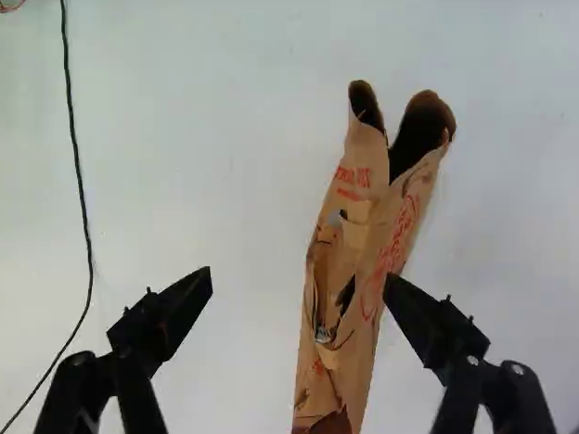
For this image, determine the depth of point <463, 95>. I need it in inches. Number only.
15.8

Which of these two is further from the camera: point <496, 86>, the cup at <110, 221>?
not in the image

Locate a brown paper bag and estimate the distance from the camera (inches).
<363, 246>, 7.2 in

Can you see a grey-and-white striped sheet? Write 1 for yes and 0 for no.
0

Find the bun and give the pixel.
not in view

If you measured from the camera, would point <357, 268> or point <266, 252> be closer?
point <357, 268>

